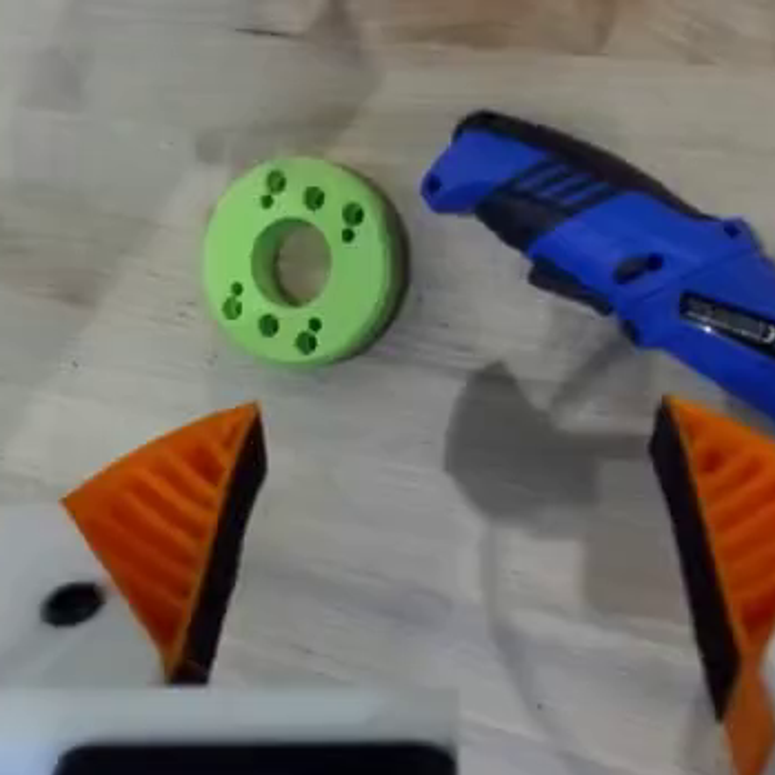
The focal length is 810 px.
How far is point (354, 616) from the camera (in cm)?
36.9
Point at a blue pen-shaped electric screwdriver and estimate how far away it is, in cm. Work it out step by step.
Location: (669, 267)
Edges: (694, 368), (761, 248)
Apparent size = √((761 − 694)² + (368 − 248)²) = 137 px
Physical size ≈ 4.7 cm
Depth = focal length × physical size / apparent size = 810 × 4.7 / 137 = 27.8 cm
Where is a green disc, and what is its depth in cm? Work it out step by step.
Location: (294, 189)
Edges: (302, 158), (302, 363)
Apparent size = 363 − 158 = 205 px
Physical size ≈ 8.6 cm
Depth = focal length × physical size / apparent size = 810 × 8.6 / 205 = 34.0 cm
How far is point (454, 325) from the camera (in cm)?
34.7
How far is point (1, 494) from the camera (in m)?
0.424
